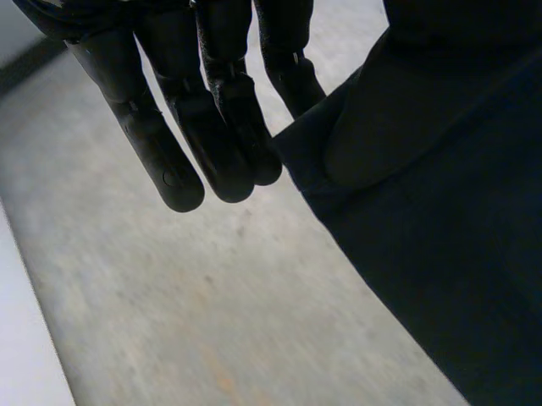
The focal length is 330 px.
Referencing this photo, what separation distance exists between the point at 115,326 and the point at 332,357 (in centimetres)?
39.3

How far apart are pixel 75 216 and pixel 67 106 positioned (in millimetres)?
408

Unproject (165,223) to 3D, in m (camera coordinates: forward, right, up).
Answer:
(0.683, -0.218, -0.037)

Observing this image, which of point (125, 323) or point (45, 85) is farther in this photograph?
point (45, 85)

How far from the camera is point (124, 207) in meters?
0.732

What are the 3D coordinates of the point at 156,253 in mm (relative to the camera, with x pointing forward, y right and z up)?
(656, -228, -94)

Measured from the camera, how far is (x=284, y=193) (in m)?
0.641

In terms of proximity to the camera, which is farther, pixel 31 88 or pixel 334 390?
pixel 31 88

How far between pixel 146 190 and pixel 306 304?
0.437 m

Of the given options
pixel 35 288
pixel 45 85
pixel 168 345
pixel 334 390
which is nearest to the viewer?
pixel 334 390

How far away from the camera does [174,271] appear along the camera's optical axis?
625 mm

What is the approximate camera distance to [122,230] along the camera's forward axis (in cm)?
70.4

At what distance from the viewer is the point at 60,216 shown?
771mm

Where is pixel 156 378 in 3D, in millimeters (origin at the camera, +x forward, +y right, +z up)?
(542, -190, -284)

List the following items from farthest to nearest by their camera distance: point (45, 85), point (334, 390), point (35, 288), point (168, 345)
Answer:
1. point (45, 85)
2. point (35, 288)
3. point (168, 345)
4. point (334, 390)

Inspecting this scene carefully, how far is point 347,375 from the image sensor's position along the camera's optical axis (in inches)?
18.56

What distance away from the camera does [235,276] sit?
0.589 meters

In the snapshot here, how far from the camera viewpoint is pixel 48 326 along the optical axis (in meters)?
0.640

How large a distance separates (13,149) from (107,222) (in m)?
0.476

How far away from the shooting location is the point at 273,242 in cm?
59.9

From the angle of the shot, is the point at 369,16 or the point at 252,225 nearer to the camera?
the point at 252,225

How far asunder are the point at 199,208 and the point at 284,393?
37.3 centimetres

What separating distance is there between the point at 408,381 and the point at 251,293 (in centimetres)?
26.6
